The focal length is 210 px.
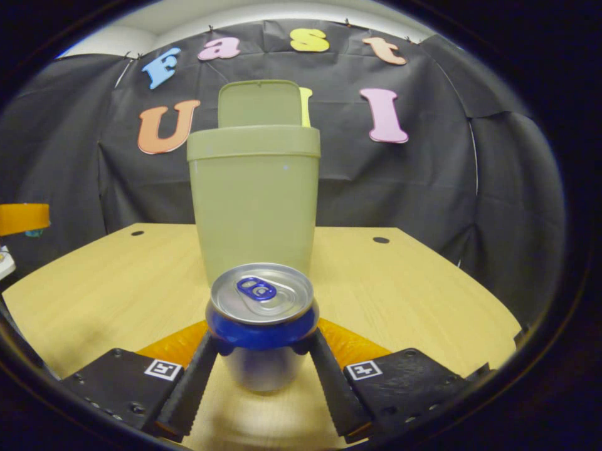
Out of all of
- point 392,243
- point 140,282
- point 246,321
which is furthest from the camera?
point 392,243

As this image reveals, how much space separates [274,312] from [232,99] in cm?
49.0

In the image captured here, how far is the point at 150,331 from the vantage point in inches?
7.06

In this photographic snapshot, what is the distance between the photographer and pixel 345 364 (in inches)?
2.89

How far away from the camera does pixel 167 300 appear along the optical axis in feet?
0.838

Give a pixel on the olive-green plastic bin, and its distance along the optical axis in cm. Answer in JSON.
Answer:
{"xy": [254, 200], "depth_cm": 27.2}

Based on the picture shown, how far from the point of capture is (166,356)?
0.062 meters

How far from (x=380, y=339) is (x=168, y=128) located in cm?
103.7

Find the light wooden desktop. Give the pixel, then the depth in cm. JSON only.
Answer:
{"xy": [402, 282], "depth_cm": 36.3}

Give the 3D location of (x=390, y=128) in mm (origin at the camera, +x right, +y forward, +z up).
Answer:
(373, 644, 429)

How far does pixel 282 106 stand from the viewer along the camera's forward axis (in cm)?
38.3

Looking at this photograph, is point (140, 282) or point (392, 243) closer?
point (140, 282)

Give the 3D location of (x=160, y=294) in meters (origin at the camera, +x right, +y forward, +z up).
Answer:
(-0.244, 0.269, -0.140)

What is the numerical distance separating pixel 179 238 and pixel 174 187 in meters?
0.302

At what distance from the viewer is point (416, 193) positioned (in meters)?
0.723

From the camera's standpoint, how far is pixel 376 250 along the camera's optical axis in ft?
1.714

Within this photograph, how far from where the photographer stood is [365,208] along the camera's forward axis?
0.760m

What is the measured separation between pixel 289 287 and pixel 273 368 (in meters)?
0.059

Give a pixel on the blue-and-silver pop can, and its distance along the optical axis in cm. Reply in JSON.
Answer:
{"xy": [262, 326], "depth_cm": 8.3}

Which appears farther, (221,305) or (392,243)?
(392,243)
